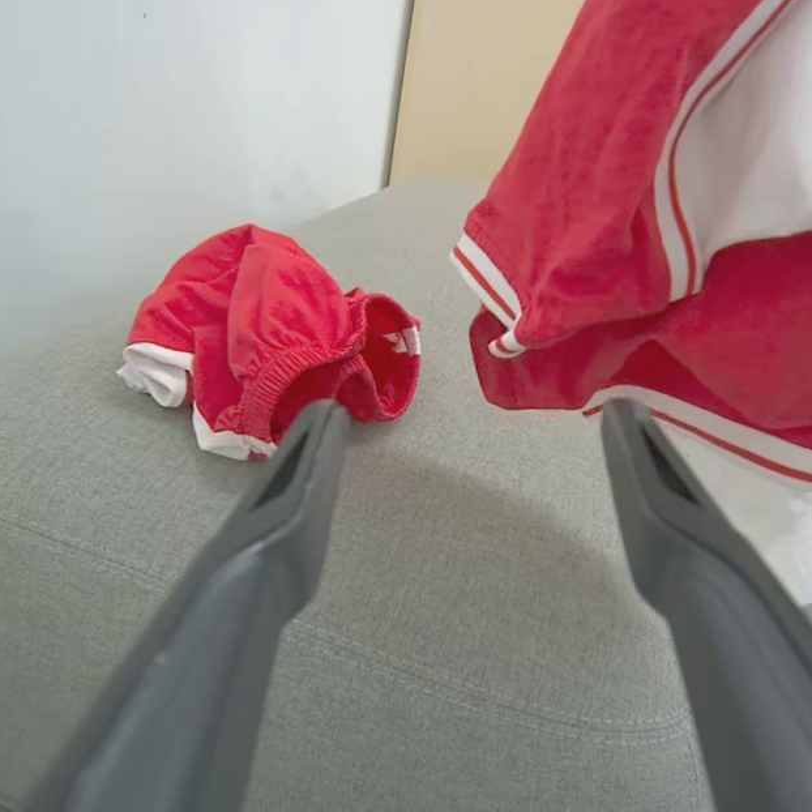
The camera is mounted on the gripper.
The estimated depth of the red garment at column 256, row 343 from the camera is 337 mm.
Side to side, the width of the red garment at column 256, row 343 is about 161 mm.
